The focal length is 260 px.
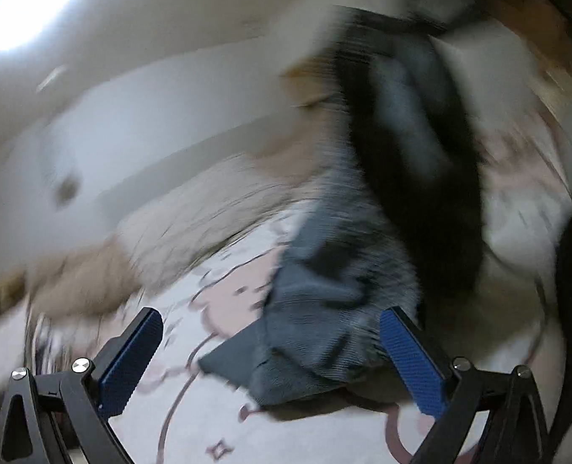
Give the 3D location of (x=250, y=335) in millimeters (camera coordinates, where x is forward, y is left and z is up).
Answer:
(346, 50, -149)

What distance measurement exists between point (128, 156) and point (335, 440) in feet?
4.384

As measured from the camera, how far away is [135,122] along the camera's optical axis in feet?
3.469

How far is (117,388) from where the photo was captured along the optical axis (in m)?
0.060

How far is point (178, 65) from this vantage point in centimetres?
112.8

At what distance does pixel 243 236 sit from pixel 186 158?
2.248 ft

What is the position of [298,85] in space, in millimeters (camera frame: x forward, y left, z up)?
(1549, -97, 993)

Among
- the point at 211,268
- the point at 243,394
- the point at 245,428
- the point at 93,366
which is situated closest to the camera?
the point at 93,366

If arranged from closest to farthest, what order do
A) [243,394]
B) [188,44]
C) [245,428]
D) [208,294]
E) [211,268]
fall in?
[245,428] < [243,394] < [208,294] < [211,268] < [188,44]

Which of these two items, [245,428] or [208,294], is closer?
[245,428]

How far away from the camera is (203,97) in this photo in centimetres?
124.5

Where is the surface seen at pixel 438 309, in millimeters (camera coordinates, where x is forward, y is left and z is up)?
(257, -182, -91)

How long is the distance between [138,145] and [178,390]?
1.179 meters

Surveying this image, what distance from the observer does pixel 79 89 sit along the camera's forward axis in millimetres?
837

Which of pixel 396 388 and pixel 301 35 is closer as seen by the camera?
pixel 396 388

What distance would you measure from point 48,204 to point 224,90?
3.754 ft

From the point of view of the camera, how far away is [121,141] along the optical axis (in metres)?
1.031

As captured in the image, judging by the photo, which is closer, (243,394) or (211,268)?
(243,394)

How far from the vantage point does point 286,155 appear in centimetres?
116.7

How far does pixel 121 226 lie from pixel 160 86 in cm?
81.6

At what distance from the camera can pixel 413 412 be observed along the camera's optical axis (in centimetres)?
16.8

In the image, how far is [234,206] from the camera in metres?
0.878

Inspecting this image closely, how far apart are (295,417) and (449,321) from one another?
0.196m
